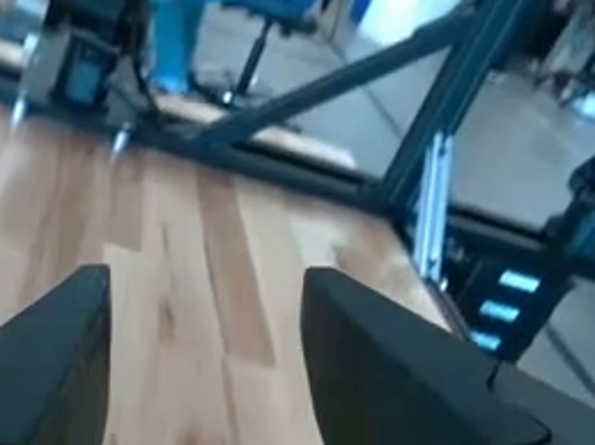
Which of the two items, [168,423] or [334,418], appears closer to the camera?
[334,418]

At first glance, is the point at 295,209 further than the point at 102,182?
Yes

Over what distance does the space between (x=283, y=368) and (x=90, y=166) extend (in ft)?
0.898

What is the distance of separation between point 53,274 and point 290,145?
41.6 cm

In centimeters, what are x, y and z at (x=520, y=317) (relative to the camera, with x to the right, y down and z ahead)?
(25.1, 10.9, 93.7)

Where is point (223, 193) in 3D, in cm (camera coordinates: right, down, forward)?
(-7.4, -2.8, 73.7)

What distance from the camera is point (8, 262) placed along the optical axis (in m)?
0.498

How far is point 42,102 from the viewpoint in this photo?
709mm

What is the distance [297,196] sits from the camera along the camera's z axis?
0.808 m

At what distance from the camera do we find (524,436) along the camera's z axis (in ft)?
0.218

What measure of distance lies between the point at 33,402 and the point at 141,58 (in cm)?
70.2

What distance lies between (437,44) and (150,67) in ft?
0.944

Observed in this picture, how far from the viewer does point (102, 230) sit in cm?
58.7

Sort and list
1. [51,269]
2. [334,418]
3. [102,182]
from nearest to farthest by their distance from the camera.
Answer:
[334,418] → [51,269] → [102,182]

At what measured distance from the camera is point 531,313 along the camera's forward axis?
0.939 m

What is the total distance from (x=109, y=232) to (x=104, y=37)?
0.729ft

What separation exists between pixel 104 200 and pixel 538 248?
52.7 centimetres

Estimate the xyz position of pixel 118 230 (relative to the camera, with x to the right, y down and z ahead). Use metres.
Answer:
(-0.147, 0.007, 0.598)

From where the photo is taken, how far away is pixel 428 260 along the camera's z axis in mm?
782

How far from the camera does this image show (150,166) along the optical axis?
726mm

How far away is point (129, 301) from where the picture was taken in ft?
1.712

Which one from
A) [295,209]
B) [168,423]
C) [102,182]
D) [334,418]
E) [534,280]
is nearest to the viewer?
[334,418]

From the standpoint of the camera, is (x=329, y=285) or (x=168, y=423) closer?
(x=329, y=285)
